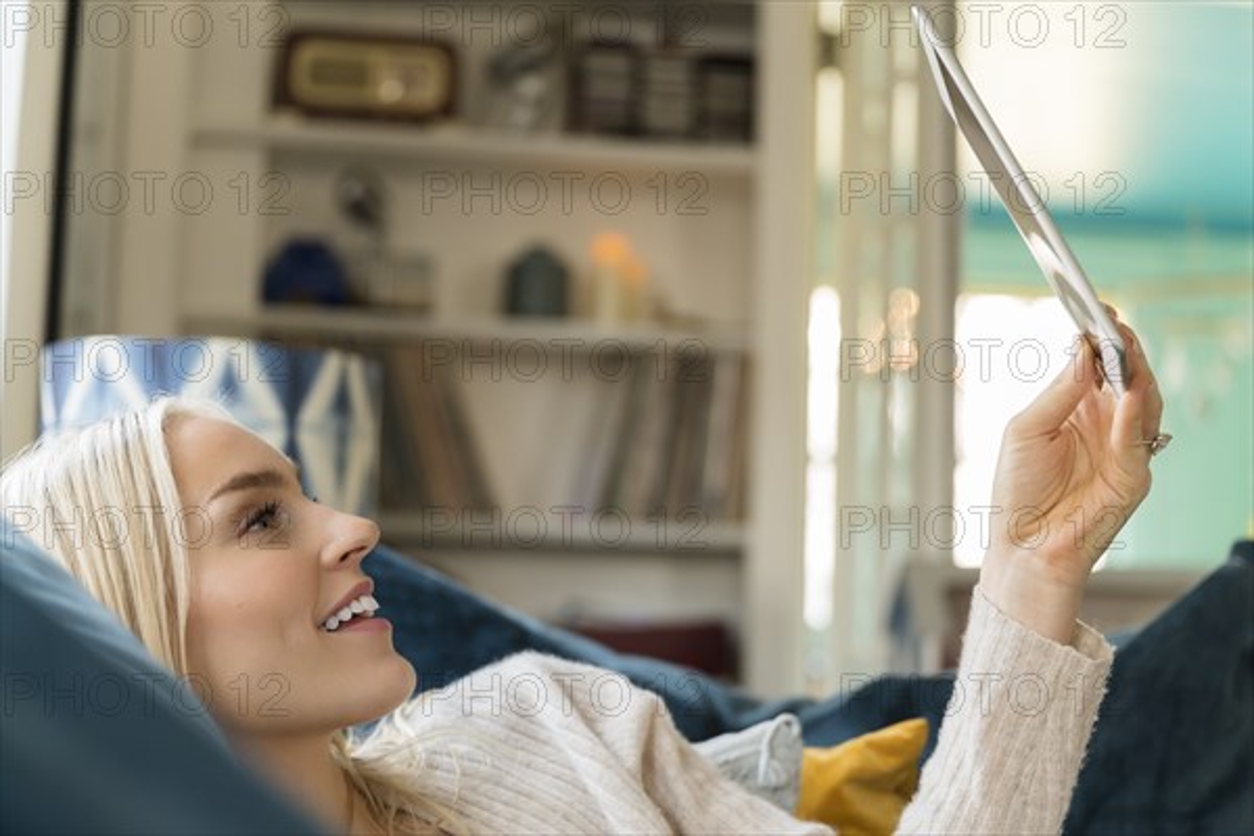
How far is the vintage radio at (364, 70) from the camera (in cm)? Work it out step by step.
Endpoints: (274, 70), (458, 82)
True size ≈ 36.1 cm
Apparent size = √((458 - 274)² + (82 - 70)²) = 184 px
Focal length ≈ 1940 px
Distance from the camera = focal length × true size / apparent size = 1940 × 36.1 / 184 = 380.6 cm
